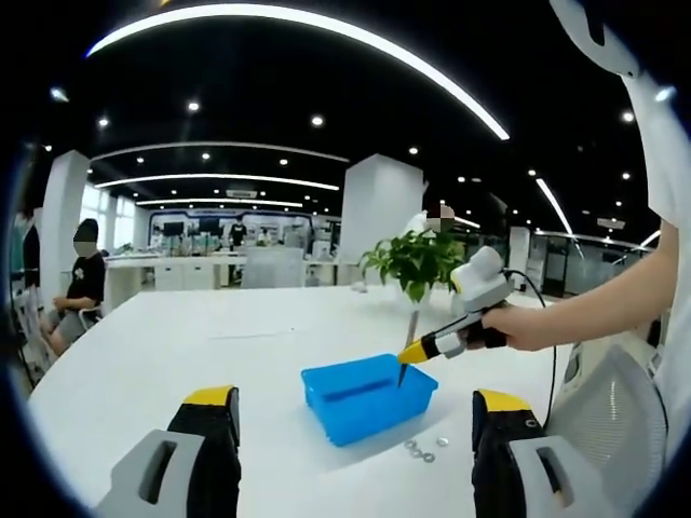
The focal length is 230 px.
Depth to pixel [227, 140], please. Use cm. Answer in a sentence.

The depth of pixel [227, 140] is 268.3 cm.

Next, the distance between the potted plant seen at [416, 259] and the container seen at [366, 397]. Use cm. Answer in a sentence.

distance from the potted plant seen at [416, 259] to the container seen at [366, 397] is roughly 50.6 cm

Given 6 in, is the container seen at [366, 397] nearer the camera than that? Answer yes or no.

No.

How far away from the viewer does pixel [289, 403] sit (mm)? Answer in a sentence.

From the viewpoint of this photo, pixel [289, 403] is 300 mm away.

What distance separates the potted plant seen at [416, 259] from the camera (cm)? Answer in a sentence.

The estimated depth of the potted plant seen at [416, 259] from the camera is 72.8 cm.

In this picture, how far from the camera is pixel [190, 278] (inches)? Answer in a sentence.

The distance from the camera to pixel [190, 278] is 80.1 in.

